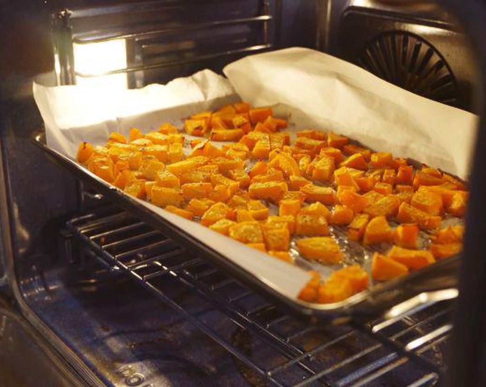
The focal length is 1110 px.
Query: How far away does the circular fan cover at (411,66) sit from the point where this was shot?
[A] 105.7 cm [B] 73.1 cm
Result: [A]
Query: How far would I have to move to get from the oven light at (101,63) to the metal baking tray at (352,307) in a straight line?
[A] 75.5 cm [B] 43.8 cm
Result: [B]
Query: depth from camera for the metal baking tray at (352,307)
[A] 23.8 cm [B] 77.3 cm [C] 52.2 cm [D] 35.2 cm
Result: [B]
